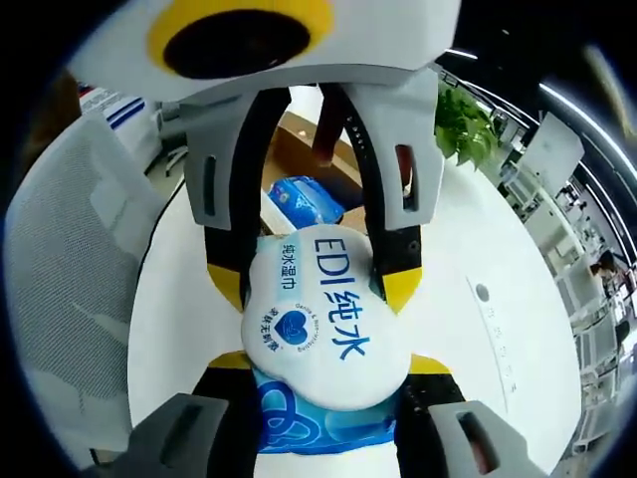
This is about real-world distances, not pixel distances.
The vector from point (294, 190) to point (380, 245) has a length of 23.3 cm.
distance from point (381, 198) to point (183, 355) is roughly 25.9 cm
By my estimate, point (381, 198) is 7.2 cm from the camera.
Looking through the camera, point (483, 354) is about 25.6 cm away.
